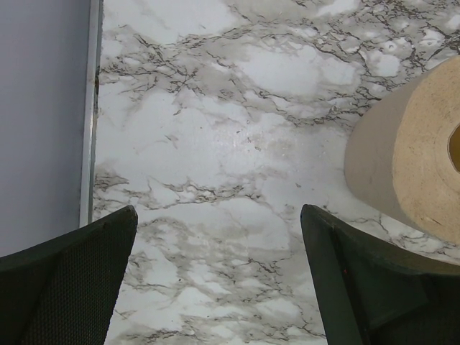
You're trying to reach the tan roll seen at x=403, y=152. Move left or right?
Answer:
right
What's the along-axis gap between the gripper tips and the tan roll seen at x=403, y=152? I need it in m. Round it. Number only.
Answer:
0.03
